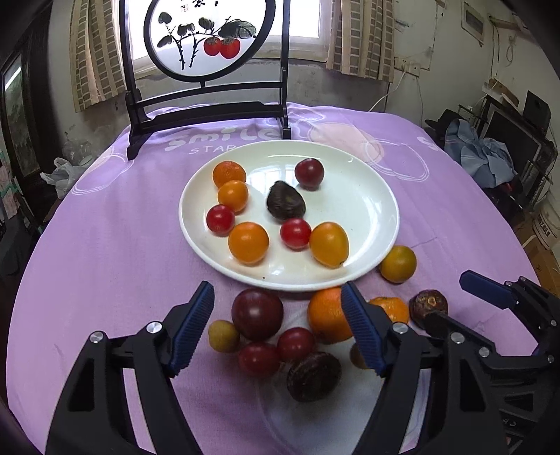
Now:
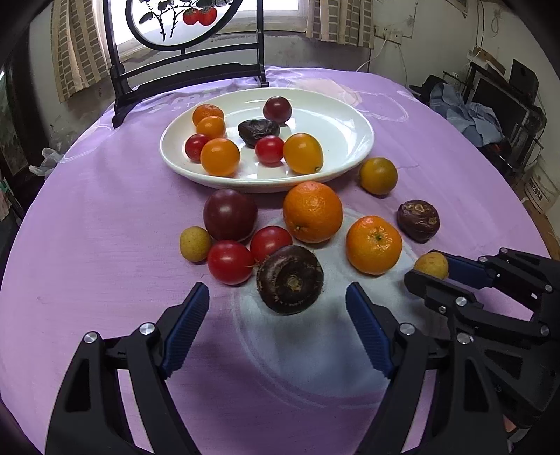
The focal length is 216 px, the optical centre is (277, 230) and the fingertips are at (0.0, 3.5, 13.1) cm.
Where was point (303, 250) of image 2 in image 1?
[327, 357]
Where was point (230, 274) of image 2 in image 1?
[258, 371]
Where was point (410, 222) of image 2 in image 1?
[421, 315]
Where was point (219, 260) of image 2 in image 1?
[249, 361]
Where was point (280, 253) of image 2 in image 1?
[306, 361]
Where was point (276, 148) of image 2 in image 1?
[303, 236]
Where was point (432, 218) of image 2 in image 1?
[441, 312]
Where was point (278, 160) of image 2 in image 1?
[303, 246]
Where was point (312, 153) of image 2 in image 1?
[339, 248]
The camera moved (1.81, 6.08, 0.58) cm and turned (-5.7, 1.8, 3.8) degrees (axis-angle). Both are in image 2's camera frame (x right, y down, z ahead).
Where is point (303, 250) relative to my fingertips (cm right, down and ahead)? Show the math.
In image 1: (327, 357)
Lens distortion: too large to triangulate
Estimated depth ≈ 12.7 cm
Right of the camera = (x - centre x) * depth / focal length = (303 - 277) * 12.7 / 216 = 1.5 cm
Down from the camera = (y - centre y) * depth / focal length = (250 - 230) * 12.7 / 216 = 1.2 cm
From the fingertips = (right, down, depth) - fingertips = (1.5, 1.2, 12.7) - (0.0, 3.5, 13.1) = (1.5, -2.3, -0.4) cm
Is that point where the fingertips would close? no
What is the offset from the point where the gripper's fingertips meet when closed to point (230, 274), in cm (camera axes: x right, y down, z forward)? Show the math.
In image 1: (258, 371)
Lens distortion: too large to triangulate
Estimated depth ≈ 13.2 cm
Right of the camera = (x - centre x) * depth / focal length = (230 - 277) * 13.2 / 216 = -2.9 cm
Down from the camera = (y - centre y) * depth / focal length = (274 - 230) * 13.2 / 216 = 2.7 cm
From the fingertips = (right, down, depth) - fingertips = (-2.9, 2.7, 13.2) - (0.0, 3.5, 13.1) = (-2.9, -0.8, 0.1) cm
Is that point where the fingertips would close? maybe
